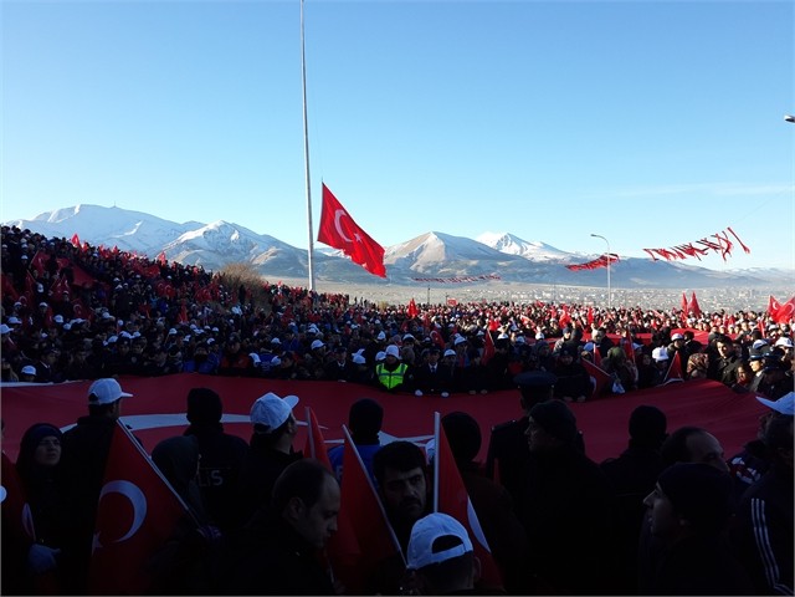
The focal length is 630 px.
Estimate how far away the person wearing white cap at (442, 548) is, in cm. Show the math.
Edges: (442, 512), (442, 594)
Real size ≈ 27.1 cm
Apparent size = 594 - 512 = 82 px
Distance from the camera = focal length · real size / apparent size = 630 · 27.1 / 82 = 208.2 cm
